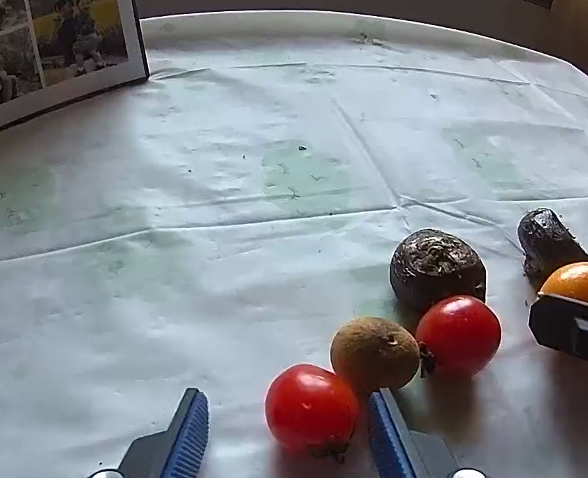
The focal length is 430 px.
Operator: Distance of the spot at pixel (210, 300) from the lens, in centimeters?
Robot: It's 15.6cm away.
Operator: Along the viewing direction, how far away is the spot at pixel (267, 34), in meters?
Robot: The camera is 0.385m from the spot at pixel (267, 34).
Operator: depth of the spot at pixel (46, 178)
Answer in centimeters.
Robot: 21.0cm or so.
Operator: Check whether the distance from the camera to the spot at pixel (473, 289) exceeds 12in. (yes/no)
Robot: No.
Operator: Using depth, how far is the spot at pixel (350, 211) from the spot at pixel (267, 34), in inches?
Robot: Close to 10.5in.
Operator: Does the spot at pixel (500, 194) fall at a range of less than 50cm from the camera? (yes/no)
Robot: Yes.
